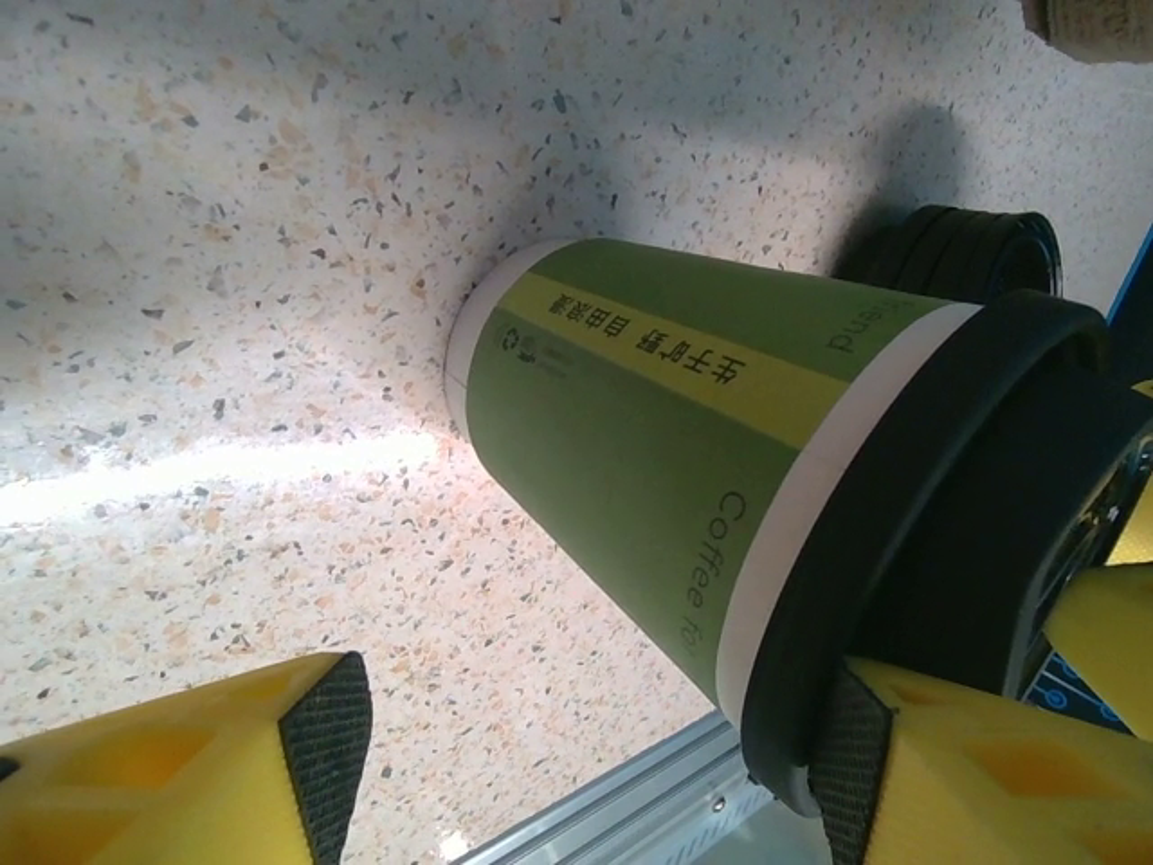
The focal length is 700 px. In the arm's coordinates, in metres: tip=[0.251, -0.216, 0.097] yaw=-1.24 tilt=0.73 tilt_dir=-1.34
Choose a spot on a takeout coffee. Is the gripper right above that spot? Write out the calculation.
Takeout coffee: pixel (649, 433)
Going straight down, the gripper lands at: (317, 434)
Error right in the image ≈ 0.027 m
Error up in the image ≈ 0.023 m
Image right, in the arm's axes = (cos(yaw), sin(yaw)) = (cos(-1.24), sin(-1.24)) = (0.325, -0.946)
Image up, in the arm's axes = (-sin(yaw), cos(yaw)) = (0.946, 0.325)
Move = error right × image right + error up × image up = 0.027 × (0.325, -0.946) + 0.023 × (0.946, 0.325) = (0.031, -0.018) m
Goal = tip + move = (0.251, -0.216) + (0.031, -0.018) = (0.282, -0.234) m
Distance to move = √(0.031² + (-0.018)²) = 0.036 m
Lined up (within 0.02 m)? 0.036 ≥ 0.02, so no
